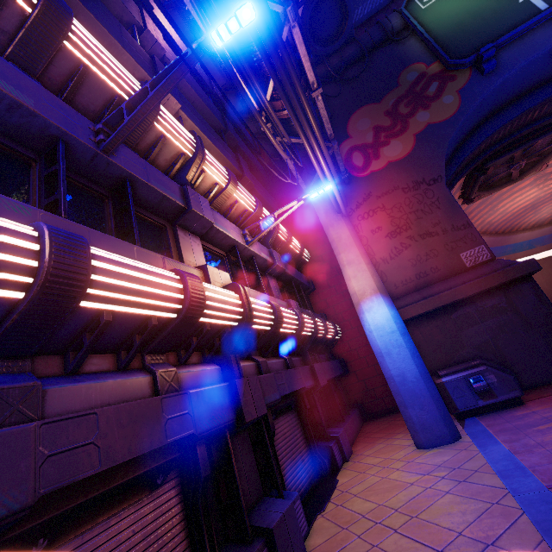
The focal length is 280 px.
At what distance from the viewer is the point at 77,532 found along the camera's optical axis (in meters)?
2.74

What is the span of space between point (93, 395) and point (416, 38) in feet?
66.3

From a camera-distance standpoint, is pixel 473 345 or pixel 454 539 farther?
pixel 473 345

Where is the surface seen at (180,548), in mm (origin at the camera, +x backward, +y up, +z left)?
(-3609, -3570, 1246)

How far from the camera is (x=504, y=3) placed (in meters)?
12.4

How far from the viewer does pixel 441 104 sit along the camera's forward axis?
1316cm

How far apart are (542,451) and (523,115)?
16.5 m

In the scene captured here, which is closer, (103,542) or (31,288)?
(31,288)

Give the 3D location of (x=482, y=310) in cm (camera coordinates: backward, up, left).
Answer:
(-1034, -131, -774)

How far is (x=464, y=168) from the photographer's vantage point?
1645cm

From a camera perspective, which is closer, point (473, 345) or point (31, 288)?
point (31, 288)

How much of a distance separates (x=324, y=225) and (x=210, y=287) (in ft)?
28.6

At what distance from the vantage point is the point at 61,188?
12.7 feet

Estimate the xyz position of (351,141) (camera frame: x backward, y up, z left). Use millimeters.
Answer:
(-14672, 7175, -4012)

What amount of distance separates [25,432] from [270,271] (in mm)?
9041

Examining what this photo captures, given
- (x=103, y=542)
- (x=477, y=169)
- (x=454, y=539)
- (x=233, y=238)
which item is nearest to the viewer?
(x=103, y=542)

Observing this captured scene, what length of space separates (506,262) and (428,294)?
295 cm

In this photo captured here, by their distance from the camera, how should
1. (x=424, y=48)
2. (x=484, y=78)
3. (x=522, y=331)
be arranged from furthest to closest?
(x=424, y=48), (x=484, y=78), (x=522, y=331)

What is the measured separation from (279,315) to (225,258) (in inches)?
107

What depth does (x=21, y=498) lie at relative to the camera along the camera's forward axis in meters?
2.13

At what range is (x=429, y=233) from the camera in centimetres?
1208

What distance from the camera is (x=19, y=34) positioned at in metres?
4.18

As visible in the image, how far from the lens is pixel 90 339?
3127 mm
